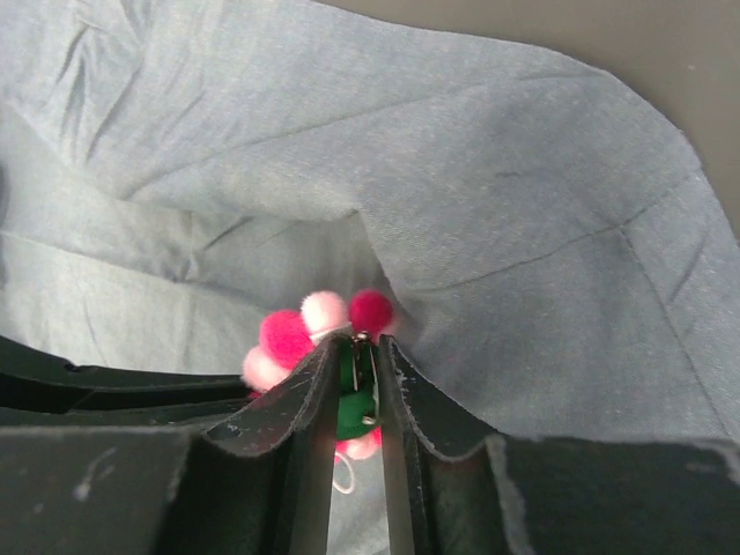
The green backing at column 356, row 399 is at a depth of 14.6 cm.
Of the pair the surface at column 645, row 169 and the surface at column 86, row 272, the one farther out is the surface at column 86, row 272.
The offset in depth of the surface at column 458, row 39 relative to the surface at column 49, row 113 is -14.1 cm.
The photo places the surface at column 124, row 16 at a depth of 26.5 cm.
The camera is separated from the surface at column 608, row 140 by 13.0 cm.
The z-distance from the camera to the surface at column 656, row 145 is 12.4 cm.
